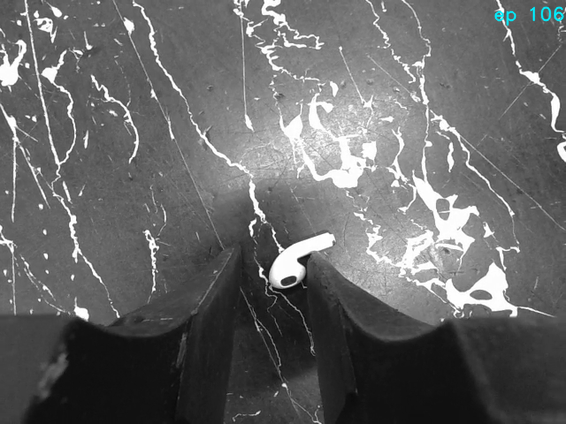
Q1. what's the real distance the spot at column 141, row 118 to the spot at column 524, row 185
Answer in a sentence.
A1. In the real scene, the spot at column 141, row 118 and the spot at column 524, row 185 are separated by 0.170 m, point to point.

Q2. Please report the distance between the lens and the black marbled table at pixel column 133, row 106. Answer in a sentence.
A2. In camera coordinates, the black marbled table at pixel column 133, row 106 has a depth of 0.148 m.

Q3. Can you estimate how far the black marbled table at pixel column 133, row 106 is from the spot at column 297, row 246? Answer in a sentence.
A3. The spot at column 297, row 246 and the black marbled table at pixel column 133, row 106 sit about 0.093 m from each other.

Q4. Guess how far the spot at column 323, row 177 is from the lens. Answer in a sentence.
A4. The distance between the lens and the spot at column 323, row 177 is 0.150 m.

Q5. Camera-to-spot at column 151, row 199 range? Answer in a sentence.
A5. From the look of it, the spot at column 151, row 199 is 0.150 m from the camera.

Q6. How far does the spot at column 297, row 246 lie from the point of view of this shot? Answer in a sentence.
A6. From where the picture was taken, the spot at column 297, row 246 is about 0.149 m away.

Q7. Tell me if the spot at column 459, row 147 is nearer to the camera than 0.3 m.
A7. yes

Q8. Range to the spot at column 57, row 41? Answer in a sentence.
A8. The spot at column 57, row 41 sits 0.146 m from the camera.

